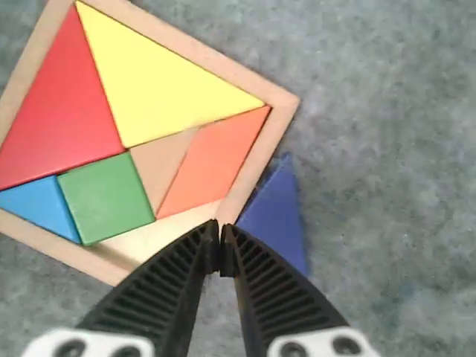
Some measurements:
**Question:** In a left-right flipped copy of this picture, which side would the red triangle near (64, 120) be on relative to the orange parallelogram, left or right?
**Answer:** right

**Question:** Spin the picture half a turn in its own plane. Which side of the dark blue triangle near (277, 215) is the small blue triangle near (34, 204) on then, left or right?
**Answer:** right

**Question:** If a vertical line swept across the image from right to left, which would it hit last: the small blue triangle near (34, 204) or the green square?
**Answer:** the small blue triangle

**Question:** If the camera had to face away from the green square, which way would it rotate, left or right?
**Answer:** right

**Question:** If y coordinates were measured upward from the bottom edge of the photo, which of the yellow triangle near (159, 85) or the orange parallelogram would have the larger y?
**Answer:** the yellow triangle

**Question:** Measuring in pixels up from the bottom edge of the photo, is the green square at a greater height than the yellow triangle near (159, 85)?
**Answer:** no

